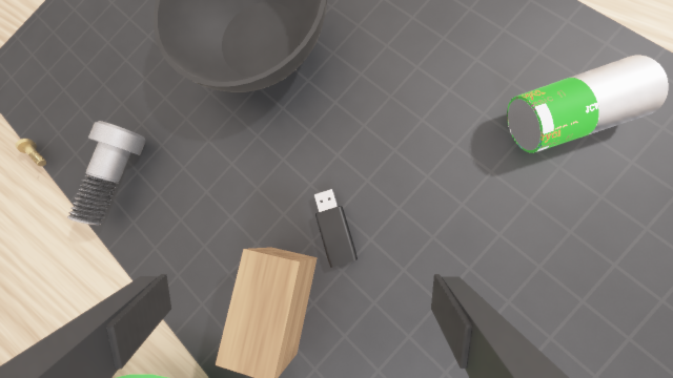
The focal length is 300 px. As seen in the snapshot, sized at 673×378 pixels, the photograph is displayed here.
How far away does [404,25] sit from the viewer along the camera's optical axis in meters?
0.208

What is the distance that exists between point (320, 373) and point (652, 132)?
0.237 meters

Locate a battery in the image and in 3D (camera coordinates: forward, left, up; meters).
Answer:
(587, 103), at (0.150, -0.124, 0.043)

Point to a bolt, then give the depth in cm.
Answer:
(104, 170), 20.2 cm

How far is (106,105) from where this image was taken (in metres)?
0.239

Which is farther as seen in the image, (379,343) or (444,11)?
(444,11)

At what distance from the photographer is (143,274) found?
209mm

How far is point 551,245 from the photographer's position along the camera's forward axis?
6.74 inches

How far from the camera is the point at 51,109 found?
24.7 cm

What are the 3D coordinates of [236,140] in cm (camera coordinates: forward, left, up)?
(21.5, 7.1, 3.5)

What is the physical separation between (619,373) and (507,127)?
0.143 m

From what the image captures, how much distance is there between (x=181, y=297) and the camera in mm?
202

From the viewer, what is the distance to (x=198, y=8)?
0.709 feet

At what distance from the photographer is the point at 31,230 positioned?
233 mm

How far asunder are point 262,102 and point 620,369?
261mm

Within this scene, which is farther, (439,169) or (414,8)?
(414,8)

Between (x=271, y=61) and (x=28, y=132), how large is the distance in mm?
212

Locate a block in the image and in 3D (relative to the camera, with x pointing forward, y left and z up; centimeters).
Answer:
(266, 312), at (15.2, 3.5, -6.2)

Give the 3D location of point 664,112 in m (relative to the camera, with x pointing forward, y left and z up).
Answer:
(0.173, -0.188, 0.044)

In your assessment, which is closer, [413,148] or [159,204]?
[413,148]

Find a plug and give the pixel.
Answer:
[334,230]
